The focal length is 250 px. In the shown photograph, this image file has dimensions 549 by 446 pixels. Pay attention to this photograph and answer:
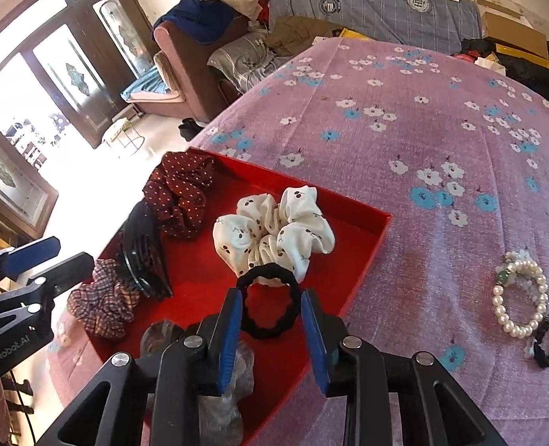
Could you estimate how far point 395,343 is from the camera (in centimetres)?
14.7

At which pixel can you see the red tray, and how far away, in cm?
(370, 235), 19.3 cm

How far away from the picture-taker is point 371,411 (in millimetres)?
45

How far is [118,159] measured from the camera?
2106 mm

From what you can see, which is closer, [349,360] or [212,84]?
[349,360]

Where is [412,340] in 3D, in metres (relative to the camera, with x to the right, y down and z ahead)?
(0.102, 0.085, 0.144)

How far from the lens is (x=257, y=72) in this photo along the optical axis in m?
1.26

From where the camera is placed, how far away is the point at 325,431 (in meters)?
0.12

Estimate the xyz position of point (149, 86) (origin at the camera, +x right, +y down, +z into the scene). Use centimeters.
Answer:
(-121.5, -135.7, 190.7)

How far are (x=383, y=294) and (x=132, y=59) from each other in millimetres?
3844

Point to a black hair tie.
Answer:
(268,301)

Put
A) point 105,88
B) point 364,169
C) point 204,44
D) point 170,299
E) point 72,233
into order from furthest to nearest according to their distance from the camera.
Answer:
point 105,88, point 72,233, point 204,44, point 364,169, point 170,299

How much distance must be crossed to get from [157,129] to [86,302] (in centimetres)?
244.2

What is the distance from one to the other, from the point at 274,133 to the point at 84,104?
11.330 feet

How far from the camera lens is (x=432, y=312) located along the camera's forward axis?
15.0 centimetres

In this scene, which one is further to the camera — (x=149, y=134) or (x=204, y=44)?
(x=149, y=134)

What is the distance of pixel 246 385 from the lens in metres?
0.12

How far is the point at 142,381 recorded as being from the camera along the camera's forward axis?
0.195ft

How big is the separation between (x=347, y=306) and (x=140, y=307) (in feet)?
0.64
